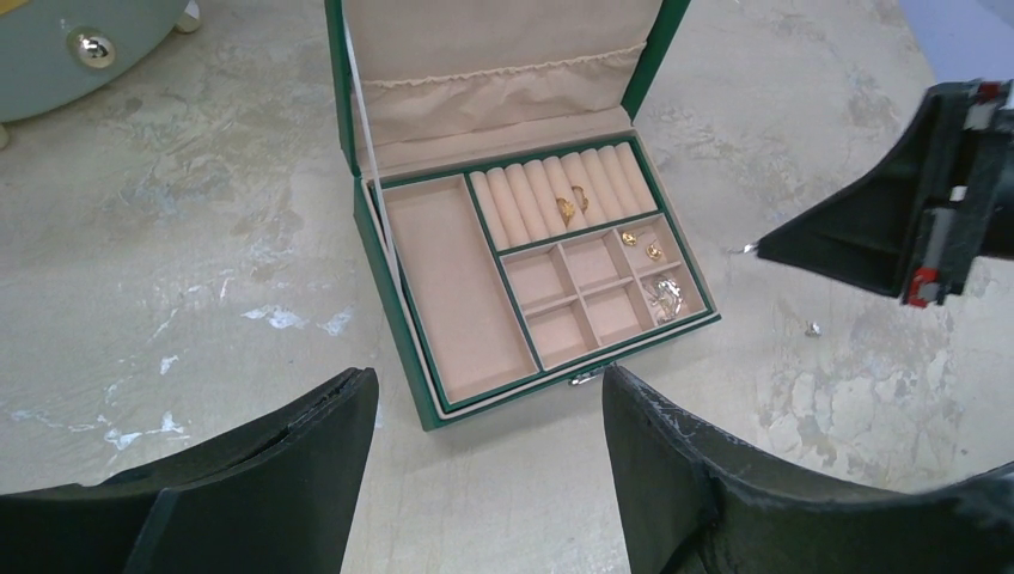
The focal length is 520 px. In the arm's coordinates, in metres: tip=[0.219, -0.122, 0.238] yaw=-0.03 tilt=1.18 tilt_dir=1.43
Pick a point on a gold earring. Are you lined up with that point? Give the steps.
Gold earring: pixel (564, 206)
Spot straight below the gripper: (413, 433)
Offset right in the image ≈ 0.092 m
Offset up in the image ≈ 0.157 m
Image right, in the arm's axes = (cos(yaw), sin(yaw)) = (cos(-0.03), sin(-0.03)) = (1.000, -0.030)
Image up, in the arm's axes = (-sin(yaw), cos(yaw)) = (0.030, 1.000)
Move = offset right · image right + offset up · image up = 0.092 · (1.000, -0.030) + 0.157 · (0.030, 1.000) = (0.097, 0.154) m
Target = tip + move = (0.219, -0.122) + (0.097, 0.154) = (0.316, 0.032) m
Length of the move = √(0.097² + 0.154²) = 0.182 m
Lined up (within 0.02 m)? 0.182 ≥ 0.02, so no
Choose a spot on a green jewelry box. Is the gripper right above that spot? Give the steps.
Green jewelry box: pixel (539, 280)
Spot straight below the gripper: (413, 433)
Offset right in the image ≈ 0.079 m
Offset up in the image ≈ 0.105 m
Image right, in the arm's axes = (cos(yaw), sin(yaw)) = (cos(-0.03), sin(-0.03)) = (1.000, -0.030)
Image up, in the arm's axes = (-sin(yaw), cos(yaw)) = (0.030, 1.000)
Move = offset right · image right + offset up · image up = 0.079 · (1.000, -0.030) + 0.105 · (0.030, 1.000) = (0.082, 0.103) m
Target = tip + move = (0.219, -0.122) + (0.082, 0.103) = (0.301, -0.019) m
Length of the move = √(0.082² + 0.103²) = 0.132 m
Lined up (within 0.02 m)? 0.132 ≥ 0.02, so no
